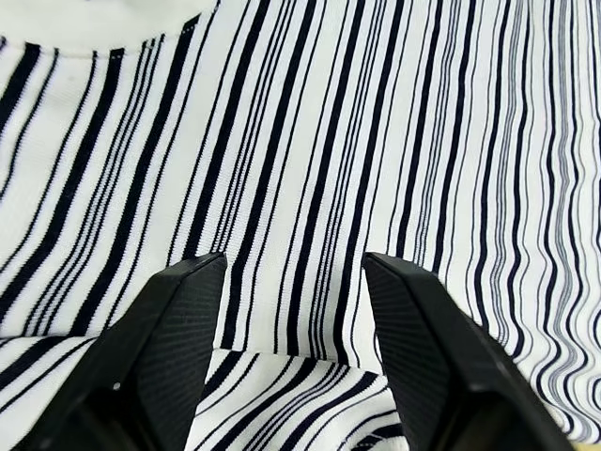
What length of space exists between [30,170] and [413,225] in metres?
0.177

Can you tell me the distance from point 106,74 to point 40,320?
10.6cm

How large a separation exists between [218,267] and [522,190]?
0.182 metres

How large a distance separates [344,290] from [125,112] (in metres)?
0.128

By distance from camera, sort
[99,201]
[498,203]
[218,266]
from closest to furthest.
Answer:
[218,266] → [99,201] → [498,203]

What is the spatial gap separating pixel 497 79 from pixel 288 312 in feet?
0.600

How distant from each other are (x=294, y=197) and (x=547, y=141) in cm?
16.1

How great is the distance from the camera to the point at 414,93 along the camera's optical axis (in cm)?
15.9

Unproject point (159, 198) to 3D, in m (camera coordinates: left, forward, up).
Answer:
(0.062, 0.127, 0.019)

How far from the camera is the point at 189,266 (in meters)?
0.079

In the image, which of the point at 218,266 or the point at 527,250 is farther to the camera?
the point at 527,250

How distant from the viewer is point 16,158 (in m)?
0.110

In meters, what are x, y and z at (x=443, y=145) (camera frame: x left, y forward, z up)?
(-0.083, 0.163, 0.055)

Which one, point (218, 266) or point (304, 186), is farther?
point (304, 186)

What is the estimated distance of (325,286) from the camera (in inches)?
5.56

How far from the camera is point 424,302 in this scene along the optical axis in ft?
0.210

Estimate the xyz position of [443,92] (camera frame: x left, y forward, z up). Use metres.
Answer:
(-0.083, 0.163, 0.085)

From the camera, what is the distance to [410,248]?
0.513ft

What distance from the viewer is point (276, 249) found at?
136mm

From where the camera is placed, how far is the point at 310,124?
14.2cm

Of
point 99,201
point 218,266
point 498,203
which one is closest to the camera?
point 218,266

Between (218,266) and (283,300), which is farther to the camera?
(283,300)

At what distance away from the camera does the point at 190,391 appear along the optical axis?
7.4 cm
